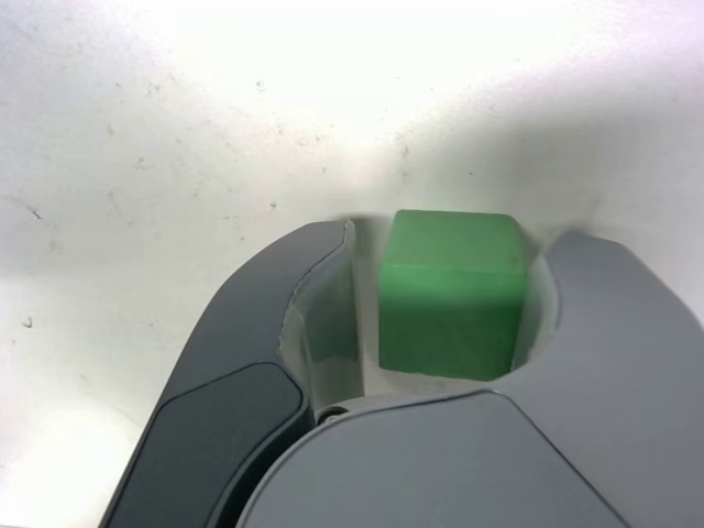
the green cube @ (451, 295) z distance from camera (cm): 11.0
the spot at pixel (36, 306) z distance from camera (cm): 22.0
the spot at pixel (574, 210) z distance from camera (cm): 14.0
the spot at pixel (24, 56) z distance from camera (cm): 15.3
